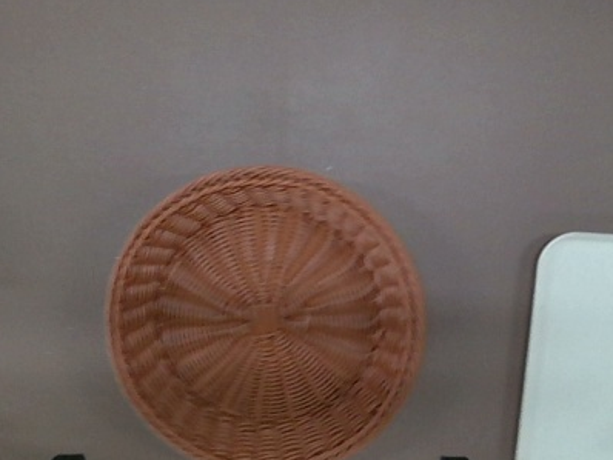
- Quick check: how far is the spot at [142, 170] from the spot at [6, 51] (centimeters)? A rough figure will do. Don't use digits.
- Seventeen centimetres.
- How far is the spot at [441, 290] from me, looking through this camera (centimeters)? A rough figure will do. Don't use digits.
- Fifty-nine centimetres.
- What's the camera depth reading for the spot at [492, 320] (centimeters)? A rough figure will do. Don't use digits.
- Fifty-nine centimetres.
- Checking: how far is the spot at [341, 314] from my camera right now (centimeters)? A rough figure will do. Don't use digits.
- Fifty-eight centimetres.
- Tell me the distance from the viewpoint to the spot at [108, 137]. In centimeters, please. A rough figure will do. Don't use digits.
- Fifty-nine centimetres.
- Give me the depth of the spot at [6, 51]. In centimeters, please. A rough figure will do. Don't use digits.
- Fifty-nine centimetres.
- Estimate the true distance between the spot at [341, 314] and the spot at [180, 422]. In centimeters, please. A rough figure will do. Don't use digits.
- Nineteen centimetres.
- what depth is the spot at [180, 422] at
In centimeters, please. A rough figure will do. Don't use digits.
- Fifty-seven centimetres.
